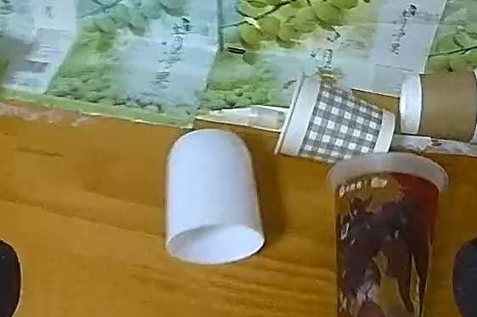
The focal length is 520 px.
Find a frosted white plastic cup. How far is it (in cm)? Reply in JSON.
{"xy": [214, 225], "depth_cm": 33.2}
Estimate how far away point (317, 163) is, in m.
0.426
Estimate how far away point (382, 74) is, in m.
0.497
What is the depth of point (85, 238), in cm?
37.6
